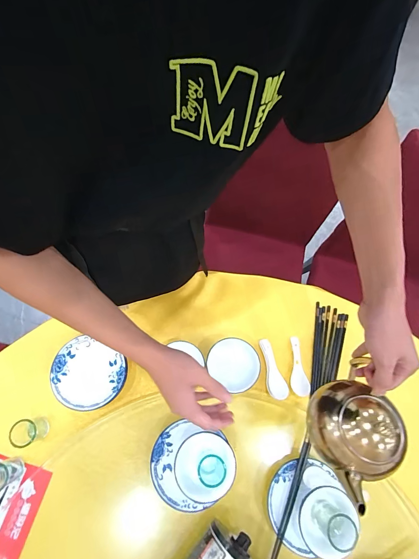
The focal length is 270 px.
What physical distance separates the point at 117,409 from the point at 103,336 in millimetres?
328

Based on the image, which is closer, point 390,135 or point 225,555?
point 390,135

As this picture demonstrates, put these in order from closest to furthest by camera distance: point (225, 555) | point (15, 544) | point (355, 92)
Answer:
point (355, 92) → point (225, 555) → point (15, 544)

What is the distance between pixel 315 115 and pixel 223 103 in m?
0.130

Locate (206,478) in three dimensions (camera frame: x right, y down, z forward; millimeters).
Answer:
(-6, 381, 507)

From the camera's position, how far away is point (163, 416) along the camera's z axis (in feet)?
2.009

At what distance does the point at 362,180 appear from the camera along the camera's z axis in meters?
0.368

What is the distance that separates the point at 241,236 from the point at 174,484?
2.893 feet

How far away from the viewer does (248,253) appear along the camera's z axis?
3.828 ft

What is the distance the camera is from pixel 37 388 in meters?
0.618

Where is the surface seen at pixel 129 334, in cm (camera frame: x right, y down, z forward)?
(-11.2, 7.7, 37.3)

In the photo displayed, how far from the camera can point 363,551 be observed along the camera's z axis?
1.763 feet

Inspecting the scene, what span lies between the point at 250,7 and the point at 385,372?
42.9 centimetres

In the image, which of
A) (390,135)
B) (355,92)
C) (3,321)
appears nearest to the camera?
(355,92)

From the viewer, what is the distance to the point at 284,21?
9.49 inches

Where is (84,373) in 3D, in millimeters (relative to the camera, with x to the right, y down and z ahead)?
(-284, 214, 605)

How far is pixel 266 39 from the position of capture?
10.25 inches

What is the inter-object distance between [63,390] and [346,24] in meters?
0.704

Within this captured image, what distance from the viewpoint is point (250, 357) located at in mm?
609

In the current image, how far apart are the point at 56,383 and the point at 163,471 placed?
29.5cm

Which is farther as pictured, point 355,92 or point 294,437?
point 294,437

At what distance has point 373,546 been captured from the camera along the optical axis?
1.787 feet

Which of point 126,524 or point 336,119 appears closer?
point 336,119
